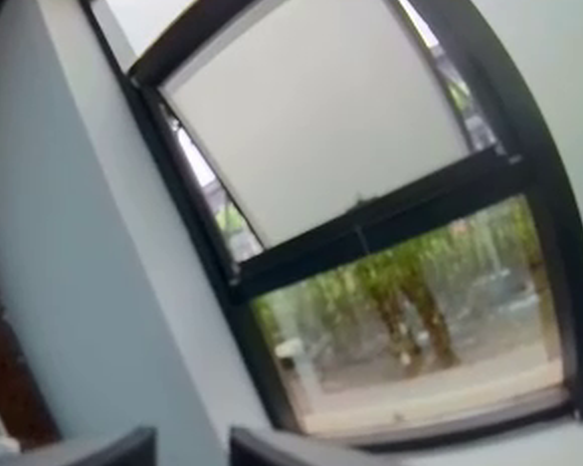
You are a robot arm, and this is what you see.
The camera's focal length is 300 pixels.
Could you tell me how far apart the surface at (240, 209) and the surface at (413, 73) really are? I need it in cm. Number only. 74.8
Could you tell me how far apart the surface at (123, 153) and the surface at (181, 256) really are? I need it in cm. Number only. 36.3
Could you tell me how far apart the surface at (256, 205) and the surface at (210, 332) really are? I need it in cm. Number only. 54.5
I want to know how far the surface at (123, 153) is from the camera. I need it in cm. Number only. 80.8
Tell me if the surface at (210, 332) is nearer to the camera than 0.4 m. no
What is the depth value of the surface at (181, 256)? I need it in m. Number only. 0.849
